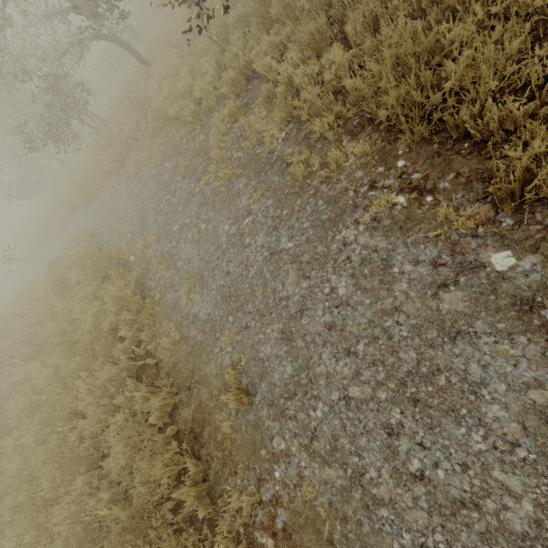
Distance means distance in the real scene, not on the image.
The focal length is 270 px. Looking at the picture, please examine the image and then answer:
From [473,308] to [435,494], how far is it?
51.9 inches

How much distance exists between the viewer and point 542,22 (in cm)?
246

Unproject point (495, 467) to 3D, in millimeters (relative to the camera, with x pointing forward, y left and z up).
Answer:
(1723, -1392, -1219)

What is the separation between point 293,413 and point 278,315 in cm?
104

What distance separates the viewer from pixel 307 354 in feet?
9.27

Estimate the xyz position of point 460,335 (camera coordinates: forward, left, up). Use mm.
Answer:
(2080, -1414, -465)

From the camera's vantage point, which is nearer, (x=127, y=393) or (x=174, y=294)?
(x=127, y=393)

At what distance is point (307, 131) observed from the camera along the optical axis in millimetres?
4172

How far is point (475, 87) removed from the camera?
8.96 feet

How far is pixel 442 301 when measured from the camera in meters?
2.24

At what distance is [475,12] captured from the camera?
2582 mm

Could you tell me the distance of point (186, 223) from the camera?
18.4 ft

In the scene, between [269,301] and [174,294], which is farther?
[174,294]

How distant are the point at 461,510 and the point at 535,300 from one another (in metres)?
1.46

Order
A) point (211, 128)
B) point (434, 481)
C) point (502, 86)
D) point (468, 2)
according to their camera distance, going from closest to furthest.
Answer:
1. point (434, 481)
2. point (502, 86)
3. point (468, 2)
4. point (211, 128)

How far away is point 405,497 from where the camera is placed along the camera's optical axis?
76.4 inches

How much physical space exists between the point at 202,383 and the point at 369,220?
2.91m

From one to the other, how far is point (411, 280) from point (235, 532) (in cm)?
289

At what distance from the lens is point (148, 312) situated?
17.0ft

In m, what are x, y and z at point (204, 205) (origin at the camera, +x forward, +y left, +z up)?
(5.41, 1.38, 1.34)

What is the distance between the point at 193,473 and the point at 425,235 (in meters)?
3.46

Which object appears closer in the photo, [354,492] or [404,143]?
[354,492]

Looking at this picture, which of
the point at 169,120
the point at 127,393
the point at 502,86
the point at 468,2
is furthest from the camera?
the point at 169,120
